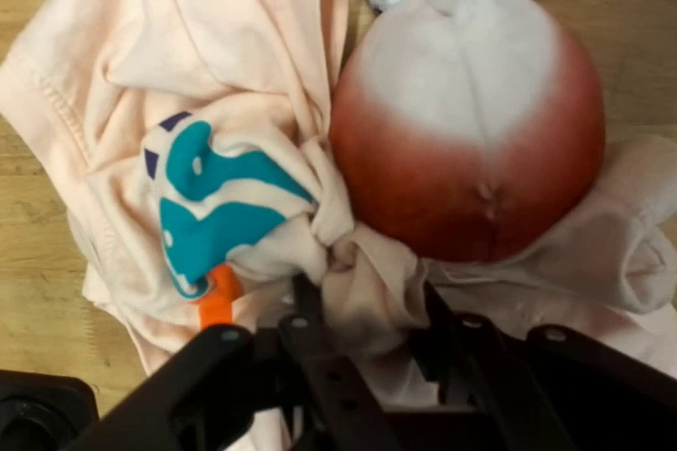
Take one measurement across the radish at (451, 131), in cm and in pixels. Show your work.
Physical size ≈ 8.0 cm
Opposite edges: (331, 131), (604, 131)
Size in pixels = 604 − 331 = 273 px
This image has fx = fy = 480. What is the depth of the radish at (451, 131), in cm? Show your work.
Distance = focal length × physical size / size in pixels = 480 × 8.0 / 273 = 14.1 cm
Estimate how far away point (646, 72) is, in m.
0.164
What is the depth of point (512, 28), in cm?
13.5
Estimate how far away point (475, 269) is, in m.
0.158
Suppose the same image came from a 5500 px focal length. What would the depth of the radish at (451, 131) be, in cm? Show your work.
Distance = focal length × physical size / size in pixels = 5500 × 8.0 / 273 = 161.2 cm
